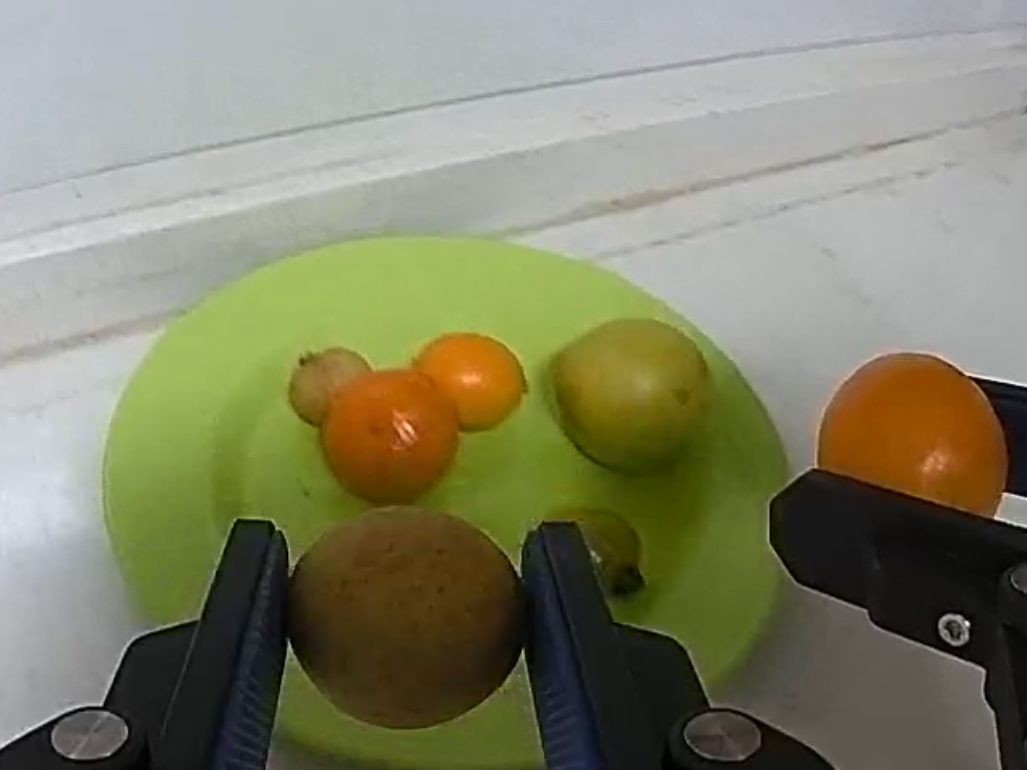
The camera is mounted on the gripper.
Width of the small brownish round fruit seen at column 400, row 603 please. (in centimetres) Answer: 2.6 cm, roughly.
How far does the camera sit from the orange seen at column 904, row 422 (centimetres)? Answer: Depth: 13.4 cm.
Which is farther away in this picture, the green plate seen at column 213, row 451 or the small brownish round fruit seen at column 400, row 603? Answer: The green plate is the farther one.
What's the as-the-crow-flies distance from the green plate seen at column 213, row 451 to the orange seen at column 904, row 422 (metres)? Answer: Around 0.228 m.
